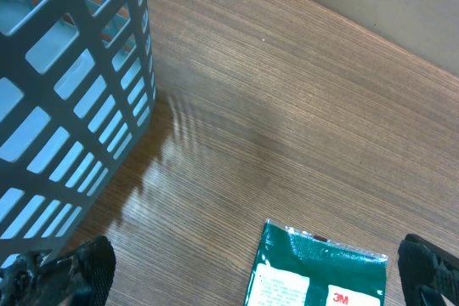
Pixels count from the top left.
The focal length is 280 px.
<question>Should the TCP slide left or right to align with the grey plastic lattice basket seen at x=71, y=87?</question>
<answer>Left</answer>
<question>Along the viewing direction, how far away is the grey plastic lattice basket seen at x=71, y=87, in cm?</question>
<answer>Around 14.5 cm</answer>
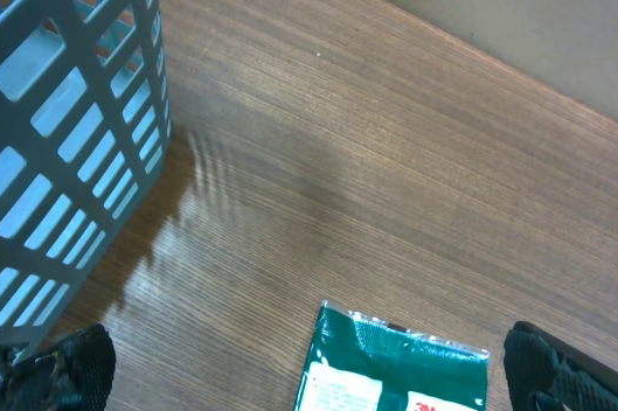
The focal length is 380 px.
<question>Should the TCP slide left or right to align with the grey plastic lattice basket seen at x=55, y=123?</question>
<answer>Left</answer>
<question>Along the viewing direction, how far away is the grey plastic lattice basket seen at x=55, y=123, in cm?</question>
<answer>Around 14.4 cm</answer>
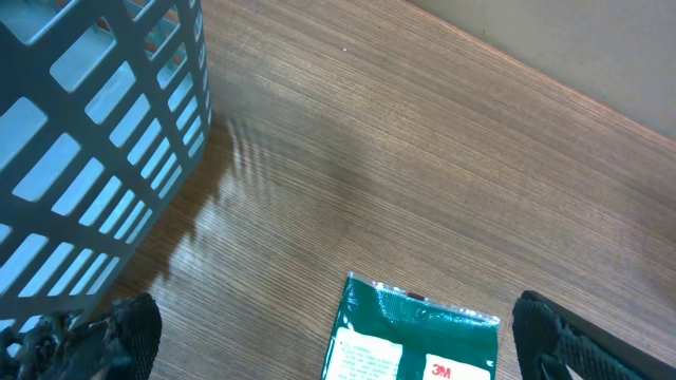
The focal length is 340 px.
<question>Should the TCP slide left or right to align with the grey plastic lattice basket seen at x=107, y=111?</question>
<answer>Left</answer>
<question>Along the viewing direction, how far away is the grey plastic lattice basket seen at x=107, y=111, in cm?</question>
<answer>Around 14.4 cm</answer>
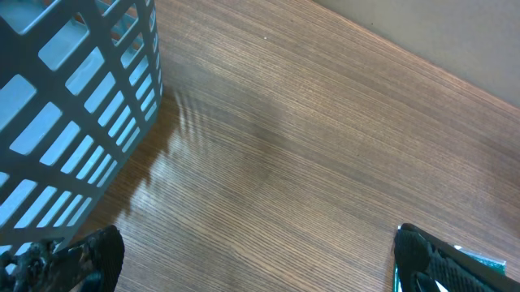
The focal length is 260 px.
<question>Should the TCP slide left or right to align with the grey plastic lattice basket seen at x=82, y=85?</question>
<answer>Left</answer>
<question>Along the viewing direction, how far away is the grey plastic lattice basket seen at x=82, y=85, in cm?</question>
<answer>Around 14.7 cm</answer>
